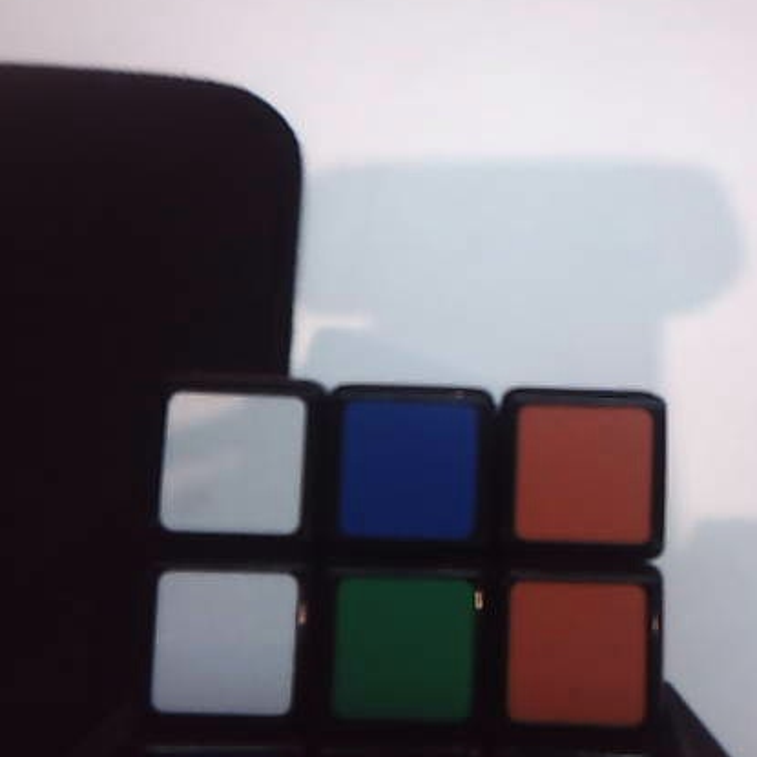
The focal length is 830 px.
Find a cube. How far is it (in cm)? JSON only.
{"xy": [405, 608], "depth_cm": 9.5}
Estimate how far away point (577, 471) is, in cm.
9.7
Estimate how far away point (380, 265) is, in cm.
15.5
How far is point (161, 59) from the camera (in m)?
0.154
